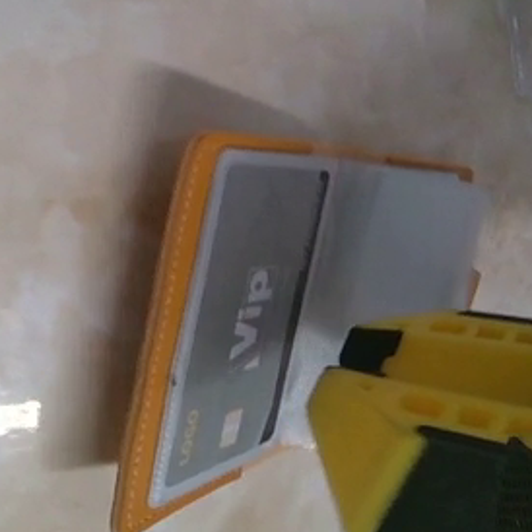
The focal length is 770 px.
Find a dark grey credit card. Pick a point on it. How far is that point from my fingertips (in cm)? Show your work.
Where the fingertips would meet: at (209, 469), depth ≈ 9.4 cm
Dark grey credit card: at (257, 247), depth ≈ 20.0 cm
Ahead = object depth − fingertip depth = 20.0 − 9.4 = 10.6 cm
Right of the fingertips ≈ 1.3 cm
Down from the fingertips ≈ -1.9 cm
Distance = √(ahead² + right² + down²) = √(10.6² + 1.3² + (-1.9)²) = 10.8 cm
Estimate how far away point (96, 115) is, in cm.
17.9
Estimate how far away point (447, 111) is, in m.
0.282
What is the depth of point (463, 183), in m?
0.277
